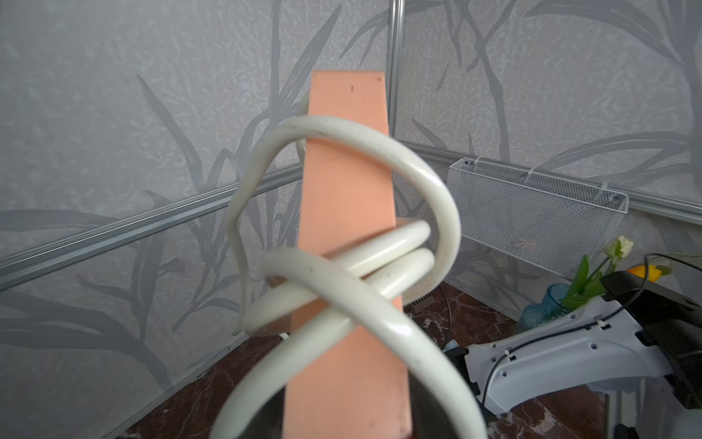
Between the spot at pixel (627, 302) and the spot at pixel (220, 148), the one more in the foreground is the spot at pixel (627, 302).
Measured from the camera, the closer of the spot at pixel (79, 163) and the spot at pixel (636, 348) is the spot at pixel (636, 348).
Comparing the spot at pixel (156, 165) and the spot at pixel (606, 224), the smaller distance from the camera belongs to the spot at pixel (156, 165).
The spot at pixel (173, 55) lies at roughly 40.3 cm from the camera.
